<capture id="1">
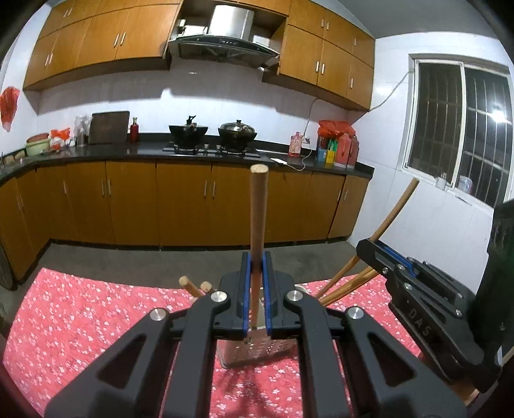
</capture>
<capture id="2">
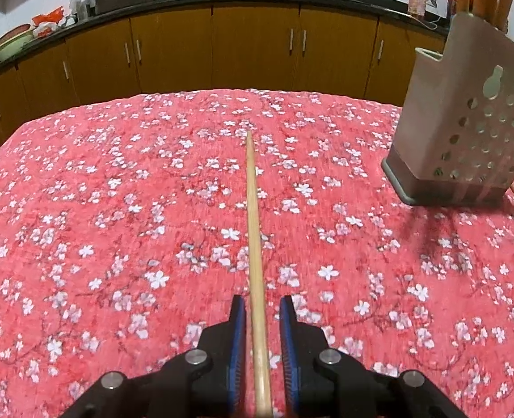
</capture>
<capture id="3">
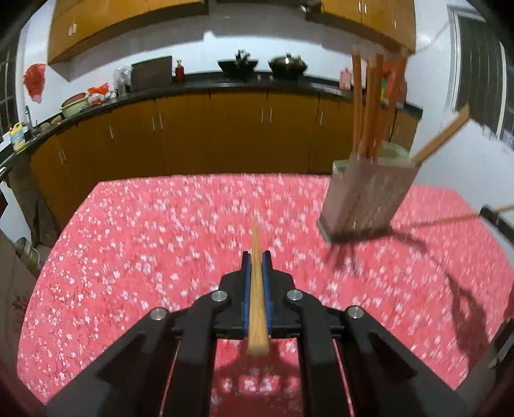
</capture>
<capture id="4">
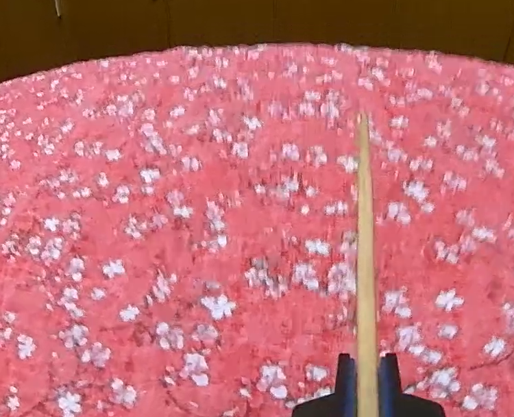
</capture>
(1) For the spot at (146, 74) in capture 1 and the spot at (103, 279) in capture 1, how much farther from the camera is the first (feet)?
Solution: 0.9 ft
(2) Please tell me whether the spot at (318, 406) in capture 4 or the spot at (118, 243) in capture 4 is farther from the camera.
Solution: the spot at (118, 243) in capture 4
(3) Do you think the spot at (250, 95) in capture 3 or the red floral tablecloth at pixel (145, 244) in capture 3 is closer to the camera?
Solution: the red floral tablecloth at pixel (145, 244) in capture 3
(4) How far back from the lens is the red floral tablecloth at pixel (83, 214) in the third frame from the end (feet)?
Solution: 0.6 ft
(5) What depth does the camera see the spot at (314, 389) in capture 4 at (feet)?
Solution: 0.4 ft
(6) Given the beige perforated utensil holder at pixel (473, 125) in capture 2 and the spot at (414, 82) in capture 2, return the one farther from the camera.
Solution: the spot at (414, 82) in capture 2
